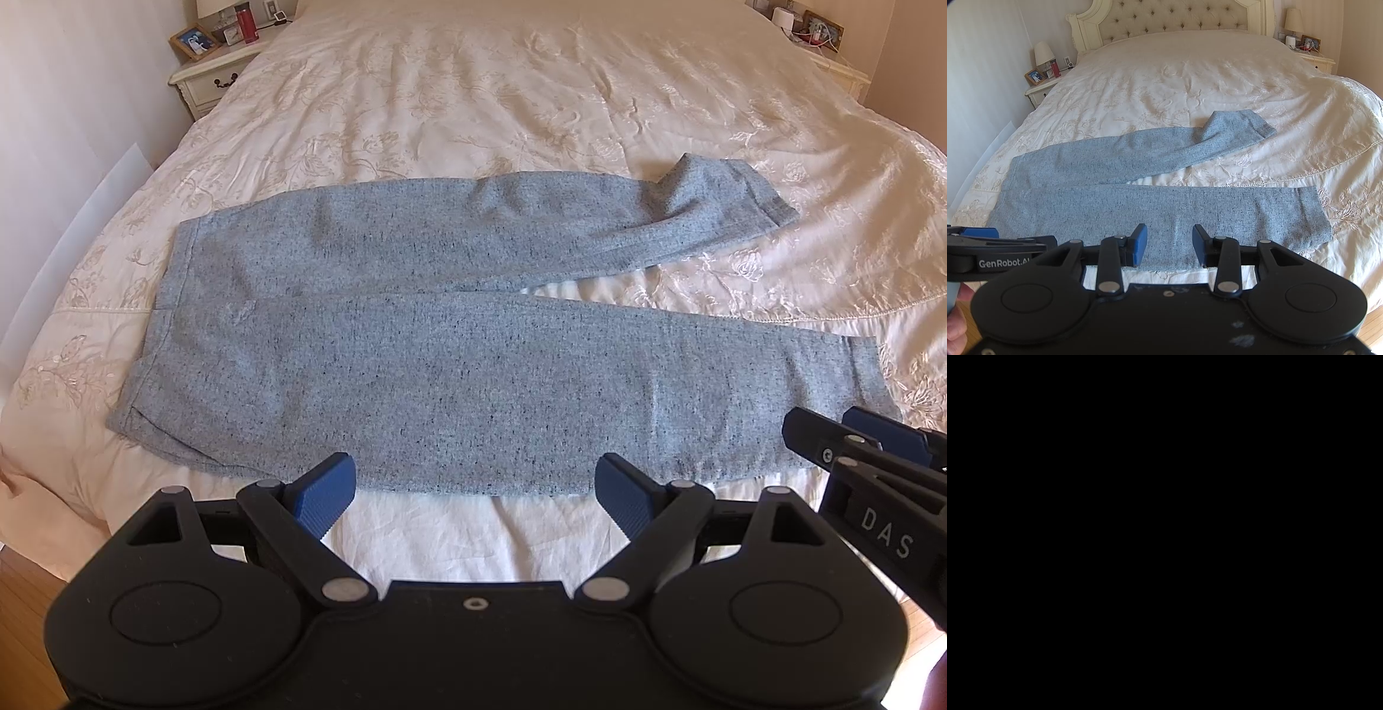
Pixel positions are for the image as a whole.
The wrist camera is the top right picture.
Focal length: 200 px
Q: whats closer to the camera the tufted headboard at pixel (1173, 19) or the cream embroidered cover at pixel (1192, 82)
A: The cream embroidered cover
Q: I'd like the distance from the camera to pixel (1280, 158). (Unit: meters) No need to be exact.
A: 0.46 meters
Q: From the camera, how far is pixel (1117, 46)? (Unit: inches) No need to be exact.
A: 57 inches
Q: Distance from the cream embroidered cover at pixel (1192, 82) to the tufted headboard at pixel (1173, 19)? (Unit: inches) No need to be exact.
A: 47 inches
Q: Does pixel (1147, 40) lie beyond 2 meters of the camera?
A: No
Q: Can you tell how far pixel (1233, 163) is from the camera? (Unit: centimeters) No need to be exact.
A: 48 centimeters
